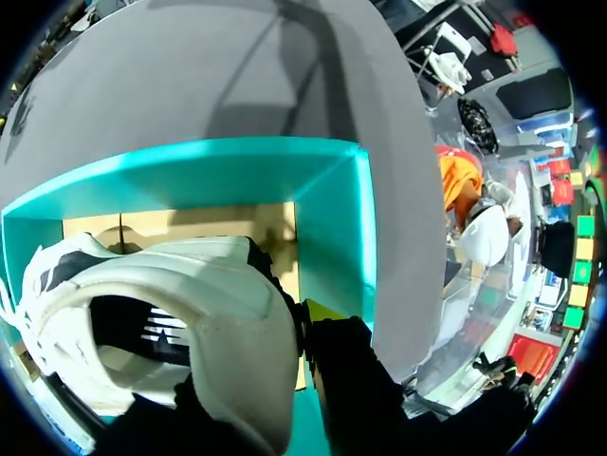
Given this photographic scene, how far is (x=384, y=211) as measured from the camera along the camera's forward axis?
25.8 cm

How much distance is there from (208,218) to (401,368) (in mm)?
425

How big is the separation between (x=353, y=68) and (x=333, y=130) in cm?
14.3

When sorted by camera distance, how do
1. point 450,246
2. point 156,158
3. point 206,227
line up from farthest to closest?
point 450,246 → point 206,227 → point 156,158

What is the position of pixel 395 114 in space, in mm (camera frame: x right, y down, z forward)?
(167, -185, 266)

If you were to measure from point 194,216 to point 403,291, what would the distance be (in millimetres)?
308

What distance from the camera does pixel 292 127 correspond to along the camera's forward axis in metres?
0.23

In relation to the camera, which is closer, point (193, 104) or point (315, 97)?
point (193, 104)

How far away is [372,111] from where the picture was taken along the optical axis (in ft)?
0.83

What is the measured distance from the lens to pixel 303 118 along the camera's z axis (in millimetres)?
230

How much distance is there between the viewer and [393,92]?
0.27m

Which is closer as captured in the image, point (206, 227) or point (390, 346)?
point (206, 227)

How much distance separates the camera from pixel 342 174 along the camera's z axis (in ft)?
0.35

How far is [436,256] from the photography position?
289mm

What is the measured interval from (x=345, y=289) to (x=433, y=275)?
28.5 centimetres

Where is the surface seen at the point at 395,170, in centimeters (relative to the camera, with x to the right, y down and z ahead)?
(14.7, -8.2, 26.3)

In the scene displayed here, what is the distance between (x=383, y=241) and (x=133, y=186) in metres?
0.28

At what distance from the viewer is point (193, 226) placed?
197mm

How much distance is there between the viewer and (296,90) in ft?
0.75

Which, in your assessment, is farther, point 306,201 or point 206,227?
point 206,227

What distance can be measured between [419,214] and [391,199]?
6.6cm

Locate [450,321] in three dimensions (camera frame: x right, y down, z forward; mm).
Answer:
(1066, 660, 959)

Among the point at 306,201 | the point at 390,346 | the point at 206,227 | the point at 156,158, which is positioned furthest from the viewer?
the point at 390,346
